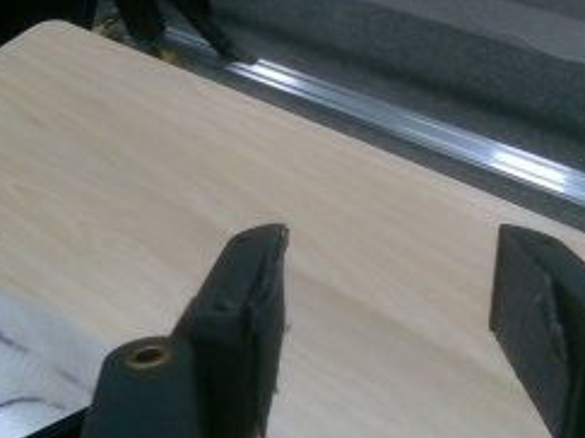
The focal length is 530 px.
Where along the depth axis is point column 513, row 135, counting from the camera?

47.6 in.

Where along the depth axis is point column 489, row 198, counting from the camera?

14.1 in.

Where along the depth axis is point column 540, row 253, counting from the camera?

3.4 in.

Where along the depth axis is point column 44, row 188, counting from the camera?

16.4 in.

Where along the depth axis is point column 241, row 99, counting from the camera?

17.9 in.

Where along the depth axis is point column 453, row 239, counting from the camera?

13.5 in.

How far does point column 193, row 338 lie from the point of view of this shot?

2.7 in.

